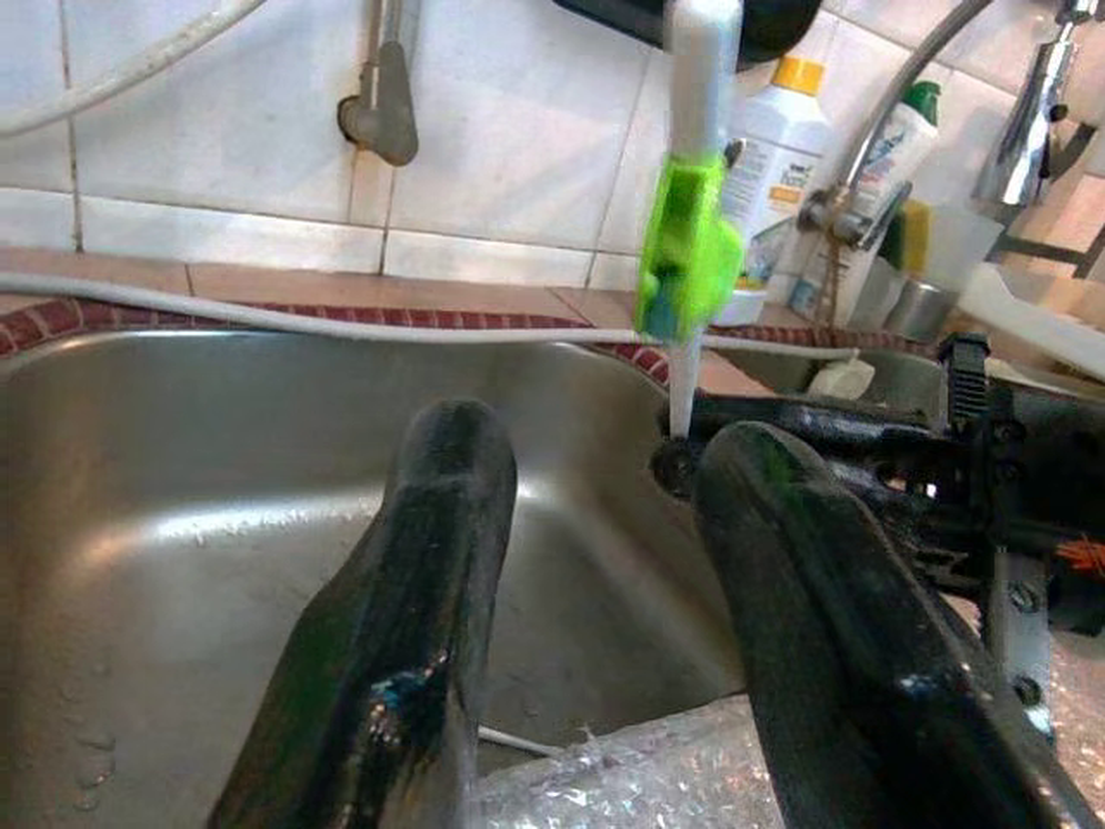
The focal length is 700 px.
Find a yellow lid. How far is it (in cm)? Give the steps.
Location: (796, 73)
Edges: (777, 68), (820, 81)
Size in the image = √((820 − 777)² + (81 − 68)²) = 45 px
Physical size ≈ 3.8 cm
Depth = focal length × physical size / size in the image = 700 × 3.8 / 45 = 59.1 cm
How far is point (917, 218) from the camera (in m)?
0.698
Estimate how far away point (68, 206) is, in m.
0.412
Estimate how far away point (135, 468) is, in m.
0.406
